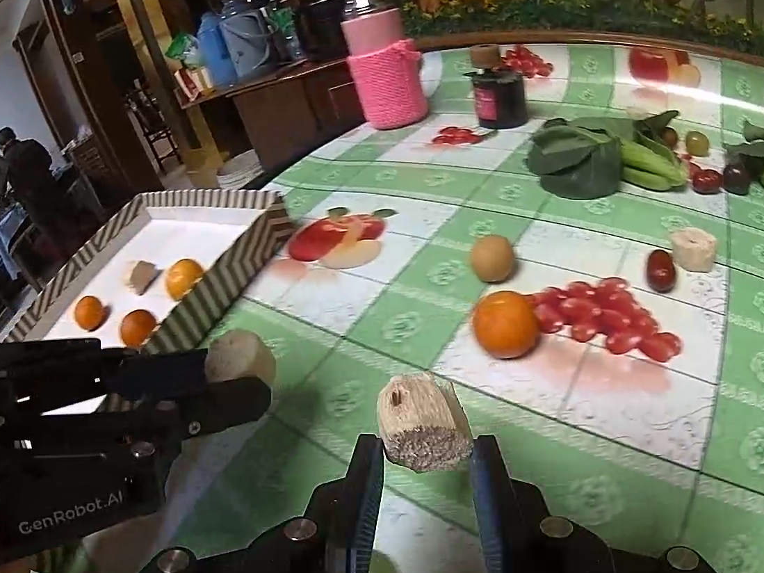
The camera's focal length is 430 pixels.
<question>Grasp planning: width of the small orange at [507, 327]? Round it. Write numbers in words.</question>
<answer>three centimetres</answer>
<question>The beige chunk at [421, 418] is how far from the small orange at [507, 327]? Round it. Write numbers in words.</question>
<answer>nine centimetres</answer>
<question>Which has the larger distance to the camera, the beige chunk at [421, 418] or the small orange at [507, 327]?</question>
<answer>the small orange</answer>
